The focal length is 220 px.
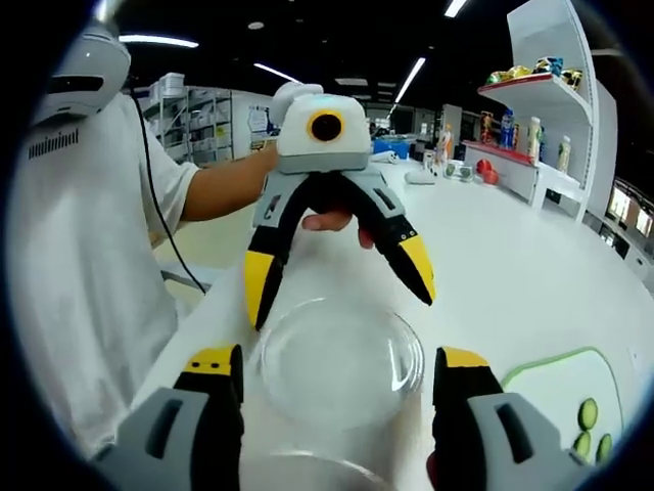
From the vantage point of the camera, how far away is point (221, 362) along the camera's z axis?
0.075 metres

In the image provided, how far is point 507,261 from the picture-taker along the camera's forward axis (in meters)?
0.245

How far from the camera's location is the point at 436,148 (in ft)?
3.312

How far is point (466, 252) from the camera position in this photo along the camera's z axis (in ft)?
0.866

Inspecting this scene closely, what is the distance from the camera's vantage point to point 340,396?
0.370ft

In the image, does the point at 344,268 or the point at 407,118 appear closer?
the point at 344,268

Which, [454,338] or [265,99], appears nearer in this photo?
[454,338]

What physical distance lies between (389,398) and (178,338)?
6.84 inches

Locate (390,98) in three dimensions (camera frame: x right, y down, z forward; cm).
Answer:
(149.3, -441.0, 522.5)

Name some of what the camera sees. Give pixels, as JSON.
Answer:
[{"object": "white shirt", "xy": [72, 256]}, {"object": "clear glass petri dish lid", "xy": [340, 360]}, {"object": "pale green cutting board", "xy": [542, 394]}, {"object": "white shelf", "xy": [552, 123]}]

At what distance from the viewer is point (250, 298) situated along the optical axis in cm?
12.0

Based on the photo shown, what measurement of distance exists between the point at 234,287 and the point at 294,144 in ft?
0.484

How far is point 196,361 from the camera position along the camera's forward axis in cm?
6.9

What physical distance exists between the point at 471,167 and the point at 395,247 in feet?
2.457

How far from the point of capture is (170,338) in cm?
22.5

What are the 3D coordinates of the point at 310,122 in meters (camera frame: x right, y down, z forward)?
(-0.022, -0.090, 0.138)

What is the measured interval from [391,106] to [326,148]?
22.435 feet
